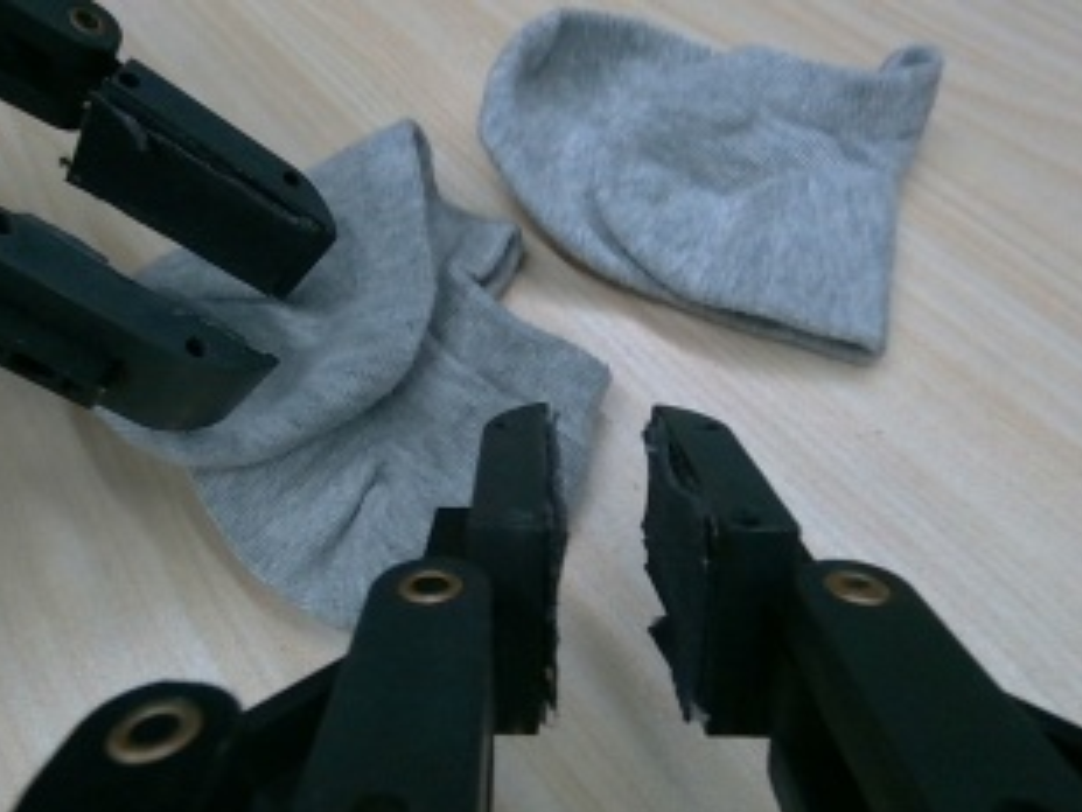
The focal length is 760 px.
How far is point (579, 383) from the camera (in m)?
0.141
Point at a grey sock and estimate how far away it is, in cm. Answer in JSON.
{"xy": [702, 166], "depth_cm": 16.7}
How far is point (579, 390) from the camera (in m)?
0.142
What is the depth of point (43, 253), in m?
0.098
